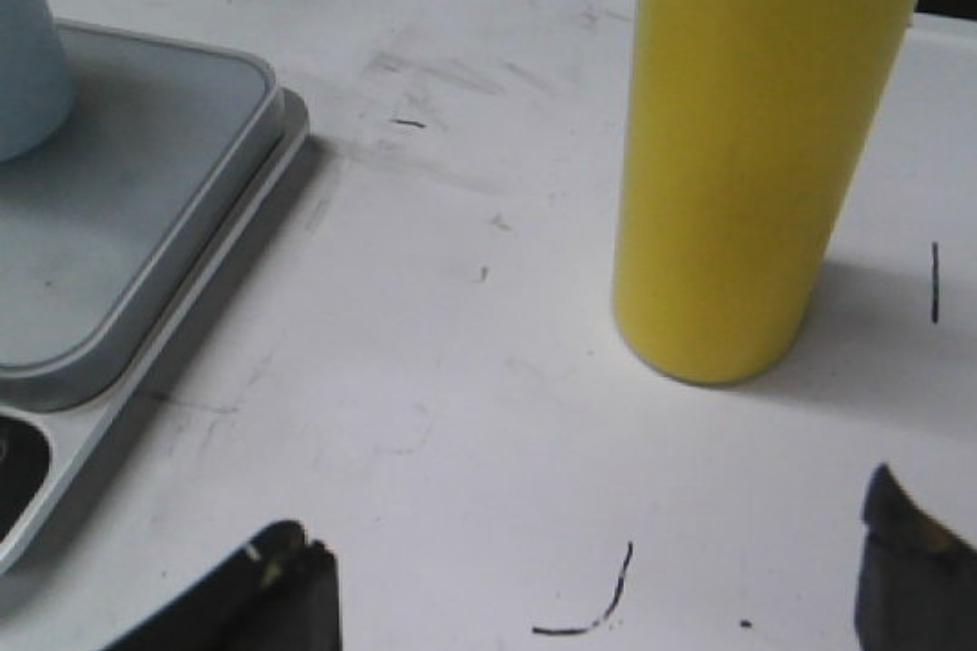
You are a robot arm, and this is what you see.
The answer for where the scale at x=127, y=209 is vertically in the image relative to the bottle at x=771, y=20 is down.
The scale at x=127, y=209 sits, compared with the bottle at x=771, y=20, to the left in the photo.
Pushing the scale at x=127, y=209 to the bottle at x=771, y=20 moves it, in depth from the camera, closer
